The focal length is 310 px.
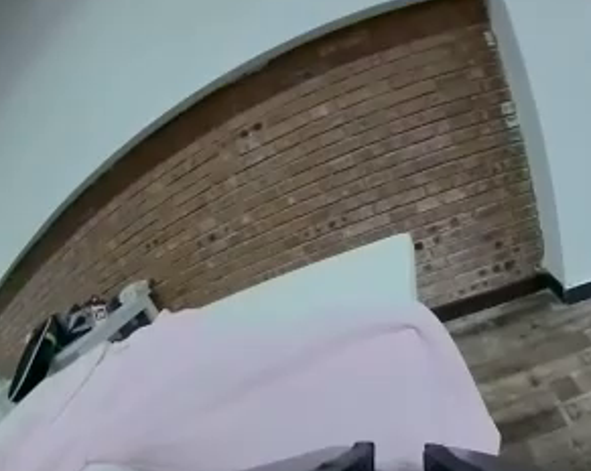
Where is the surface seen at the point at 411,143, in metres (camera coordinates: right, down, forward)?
(0.459, -0.402, 1.228)

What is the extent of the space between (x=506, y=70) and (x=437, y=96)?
0.307 meters

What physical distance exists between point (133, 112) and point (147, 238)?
2.102 feet

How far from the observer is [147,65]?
1.342 m

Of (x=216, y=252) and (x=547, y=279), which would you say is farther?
(x=216, y=252)

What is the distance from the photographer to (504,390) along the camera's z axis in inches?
31.18

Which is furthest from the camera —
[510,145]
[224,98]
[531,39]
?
[224,98]

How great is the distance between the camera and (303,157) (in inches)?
54.34

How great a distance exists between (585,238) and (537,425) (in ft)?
2.637

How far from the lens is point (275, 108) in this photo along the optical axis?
136.4 centimetres

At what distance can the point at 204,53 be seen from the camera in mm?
1262

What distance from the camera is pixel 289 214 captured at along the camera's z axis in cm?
146.0

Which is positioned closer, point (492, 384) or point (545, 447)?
point (545, 447)

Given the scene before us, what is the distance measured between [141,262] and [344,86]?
1.394 m

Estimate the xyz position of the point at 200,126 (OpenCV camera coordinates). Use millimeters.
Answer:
(-449, -500, 1482)

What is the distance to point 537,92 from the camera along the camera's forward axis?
86.5cm

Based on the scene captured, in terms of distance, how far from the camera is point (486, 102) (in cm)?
109.1

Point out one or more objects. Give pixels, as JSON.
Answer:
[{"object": "pink cloth", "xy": [246, 372]}]
